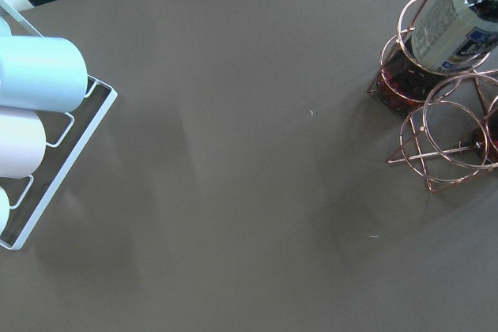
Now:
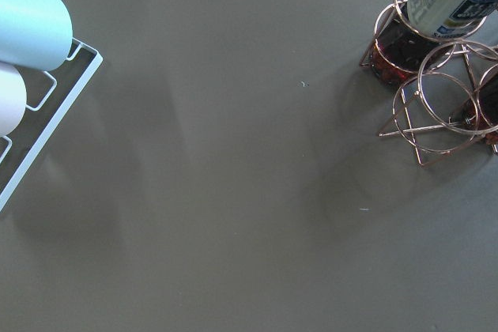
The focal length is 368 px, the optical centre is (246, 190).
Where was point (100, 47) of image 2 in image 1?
[115, 83]
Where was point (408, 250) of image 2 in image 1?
[420, 277]
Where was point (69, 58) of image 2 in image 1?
[85, 95]
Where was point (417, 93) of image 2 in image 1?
[422, 129]
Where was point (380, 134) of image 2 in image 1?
[389, 161]
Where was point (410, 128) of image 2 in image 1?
[420, 154]
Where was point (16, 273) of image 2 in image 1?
[40, 303]
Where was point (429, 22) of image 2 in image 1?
[434, 57]
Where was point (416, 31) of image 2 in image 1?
[420, 65]
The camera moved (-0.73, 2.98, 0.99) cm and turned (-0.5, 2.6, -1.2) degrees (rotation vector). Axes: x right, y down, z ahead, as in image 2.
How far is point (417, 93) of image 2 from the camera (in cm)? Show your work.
Match in image 1: (422, 129)
Lens distortion: small
Corrected for the turn = (422, 129) rotated by (0.5, -2.6, 1.2) degrees = (403, 130)
Parallax in y = 130 - 93 = 37 px
Pixels from centre = 130 - 190 = -60 px
Depth = (focal length * move down - pixels from centre * move ahead) / parallax = (368 * 2.98 - (-60) * 0.99) / 37 = (1096.64 - (-59.4)) / 37 = 1156.04 / 37 = 31.2 cm
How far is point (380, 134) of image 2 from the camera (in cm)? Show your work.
Match in image 1: (389, 161)
Lens distortion: small
Corrected for the turn = (389, 161) rotated by (0.5, -2.6, 1.2) degrees = (371, 161)
Parallax in y = 161 - 134 = 27 px
Pixels from centre = 161 - 190 = -29 px
Depth = (focal length * move down - pixels from centre * move ahead) / parallax = (368 * 2.98 - (-29) * 0.99) / 27 = (1096.64 - (-28.71)) / 27 = 1125.35 / 27 = 41.7 cm
